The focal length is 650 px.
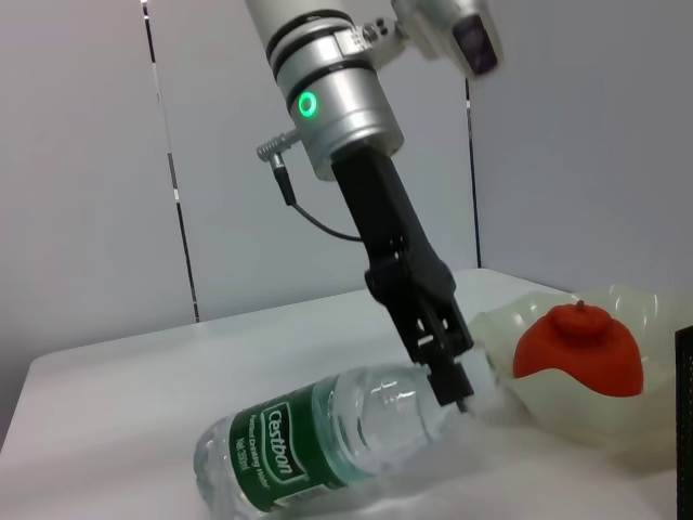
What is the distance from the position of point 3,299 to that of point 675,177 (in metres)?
0.730

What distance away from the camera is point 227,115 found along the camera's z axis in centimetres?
81.8

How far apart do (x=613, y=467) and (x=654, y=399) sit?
0.177ft

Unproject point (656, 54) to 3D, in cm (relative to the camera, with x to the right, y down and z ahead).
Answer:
(27.3, -18.7, 59.7)

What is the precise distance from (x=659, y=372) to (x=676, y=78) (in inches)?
10.21

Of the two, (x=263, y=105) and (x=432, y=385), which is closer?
(x=432, y=385)

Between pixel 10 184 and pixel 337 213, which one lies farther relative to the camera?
pixel 337 213

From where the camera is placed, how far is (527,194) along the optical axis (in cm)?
81.8

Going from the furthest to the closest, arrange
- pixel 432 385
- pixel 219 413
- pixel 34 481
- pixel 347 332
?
pixel 347 332 → pixel 219 413 → pixel 34 481 → pixel 432 385

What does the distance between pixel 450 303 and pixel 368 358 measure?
1.002 ft

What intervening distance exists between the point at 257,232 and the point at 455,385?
0.567m

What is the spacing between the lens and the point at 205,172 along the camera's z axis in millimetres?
824

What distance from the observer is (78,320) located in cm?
80.9

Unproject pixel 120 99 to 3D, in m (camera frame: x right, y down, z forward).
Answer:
(-0.274, -0.191, 0.777)

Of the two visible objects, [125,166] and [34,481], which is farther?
[125,166]

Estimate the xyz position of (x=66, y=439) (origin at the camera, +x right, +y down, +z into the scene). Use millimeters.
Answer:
(-232, 144, 535)

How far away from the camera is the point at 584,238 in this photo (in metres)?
0.735

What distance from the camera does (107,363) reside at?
71.8 centimetres

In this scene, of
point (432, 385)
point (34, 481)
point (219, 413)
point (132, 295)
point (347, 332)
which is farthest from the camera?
point (132, 295)

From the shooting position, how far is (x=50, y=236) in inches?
30.85

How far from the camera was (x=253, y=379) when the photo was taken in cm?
61.8

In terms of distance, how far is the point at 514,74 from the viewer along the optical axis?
0.796m

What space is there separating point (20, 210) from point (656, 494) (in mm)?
708
